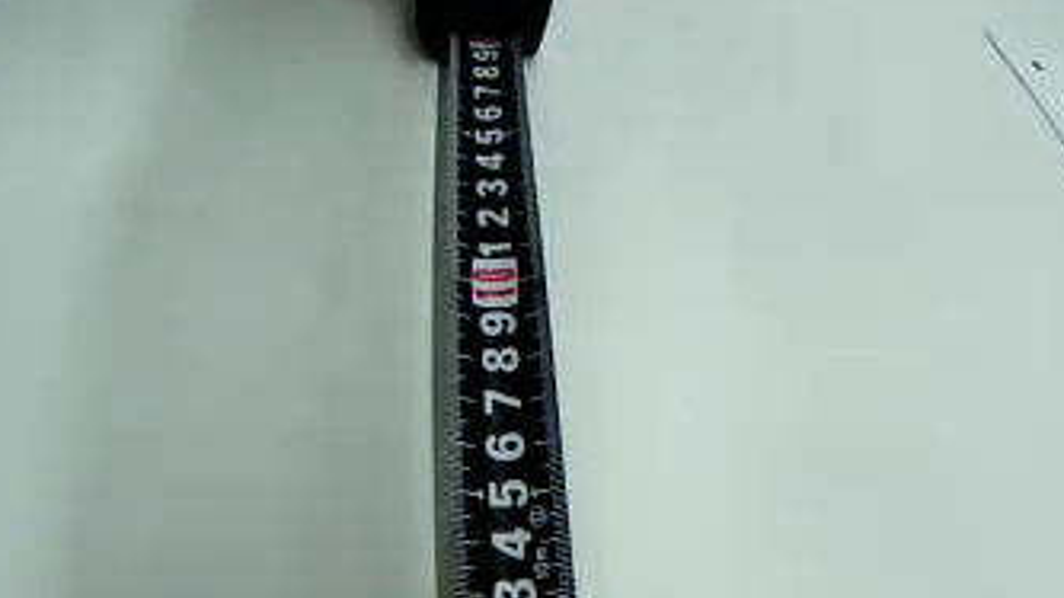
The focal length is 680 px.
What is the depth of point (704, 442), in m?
0.16
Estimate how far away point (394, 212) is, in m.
0.18
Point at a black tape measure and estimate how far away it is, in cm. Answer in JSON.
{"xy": [509, 593], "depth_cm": 12.1}
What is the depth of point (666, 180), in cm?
19.2
